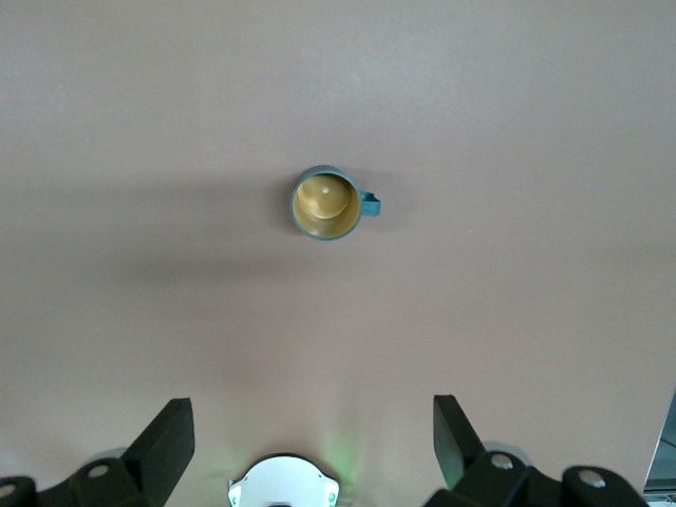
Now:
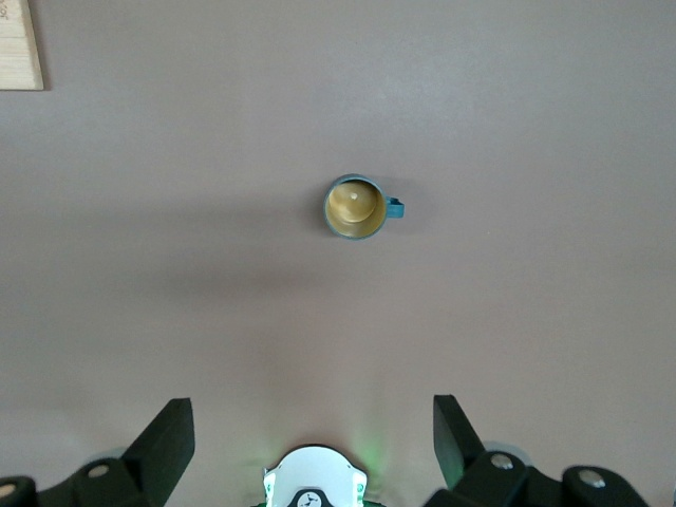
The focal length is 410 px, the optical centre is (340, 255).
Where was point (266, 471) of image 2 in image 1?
[231, 483]
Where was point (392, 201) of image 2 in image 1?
[367, 196]
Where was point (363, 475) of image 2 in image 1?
[335, 484]
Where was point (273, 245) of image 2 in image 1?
[235, 243]
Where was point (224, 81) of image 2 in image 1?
[176, 56]
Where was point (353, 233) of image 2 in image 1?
[324, 232]
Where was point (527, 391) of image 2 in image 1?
[505, 394]
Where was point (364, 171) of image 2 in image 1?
[337, 162]
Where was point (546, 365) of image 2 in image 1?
[525, 368]
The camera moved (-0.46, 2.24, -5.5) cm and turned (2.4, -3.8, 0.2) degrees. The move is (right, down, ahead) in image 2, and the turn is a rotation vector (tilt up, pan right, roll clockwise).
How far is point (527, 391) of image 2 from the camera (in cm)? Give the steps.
Same point in image 1: (505, 394)
Lens distortion: small
With the camera's turn undone = (505, 394) rotated by (-2.4, 3.8, -0.2) degrees = (541, 417)
Disparity in y = 417 - 391 = 26 px
Pixels from centre = 417 - 255 = 162 px
Depth = (focal length * move down - pixels from centre * move ahead) / disparity = (410 * 2.24 - 162 * (-5.5)) / 26 = (918.4 - (-891)) / 26 = 1809.4 / 26 = 69.6 cm
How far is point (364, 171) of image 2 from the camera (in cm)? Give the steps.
Same point in image 1: (337, 162)
Lens distortion: small
With the camera's turn undone = (337, 162) rotated by (-2.4, 3.8, -0.2) degrees = (364, 180)
Disparity in y = 180 - 171 = 9 px, too small to triangulate
Depth by eye: about 60.0 cm
